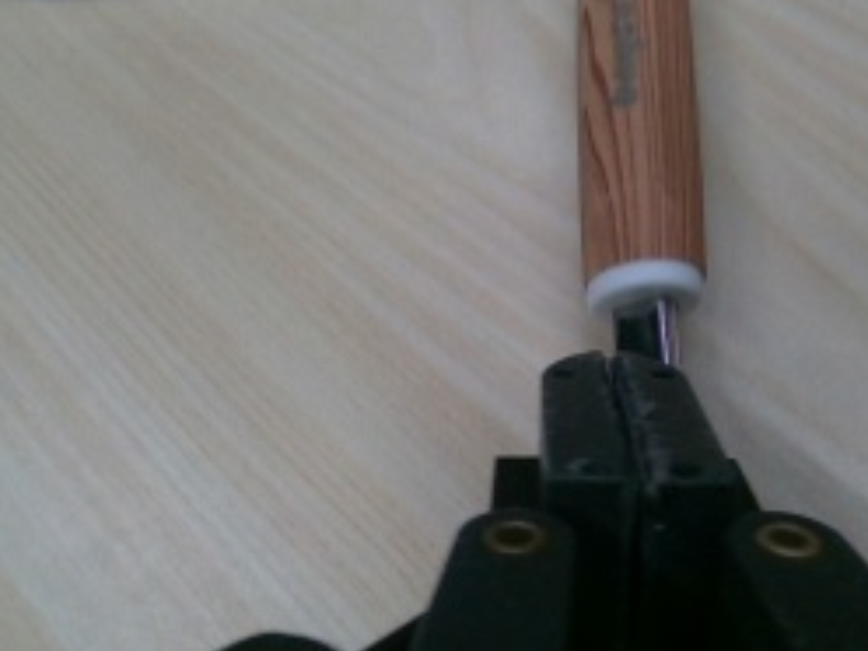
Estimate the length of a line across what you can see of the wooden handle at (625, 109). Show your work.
Real size ≈ 2.1 cm
Opposite edges: (583, 110), (695, 108)
Size in pixels = √((695 − 583)² + (110 − 108)²) = 112 px
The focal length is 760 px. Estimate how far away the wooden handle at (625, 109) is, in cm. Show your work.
Distance = focal length × real size ÷ size in pixels = 760 × 2.1 ÷ 112 = 14.2 cm
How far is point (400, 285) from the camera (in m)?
0.149
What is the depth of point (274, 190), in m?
0.158
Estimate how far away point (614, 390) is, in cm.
9.4
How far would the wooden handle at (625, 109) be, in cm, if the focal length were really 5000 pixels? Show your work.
Distance = focal length × real size ÷ size in pixels = 5000 × 2.1 ÷ 112 = 93.8 cm
